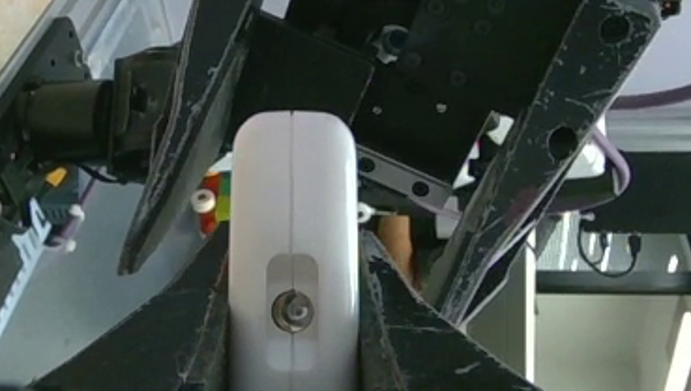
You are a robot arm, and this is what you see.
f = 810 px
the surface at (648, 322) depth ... 5257 millimetres
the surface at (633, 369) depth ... 5163 millimetres
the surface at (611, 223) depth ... 1044 millimetres
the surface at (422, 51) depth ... 245 millimetres
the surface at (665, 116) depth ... 913 millimetres
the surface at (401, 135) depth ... 267 millimetres
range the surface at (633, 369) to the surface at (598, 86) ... 5338 millimetres
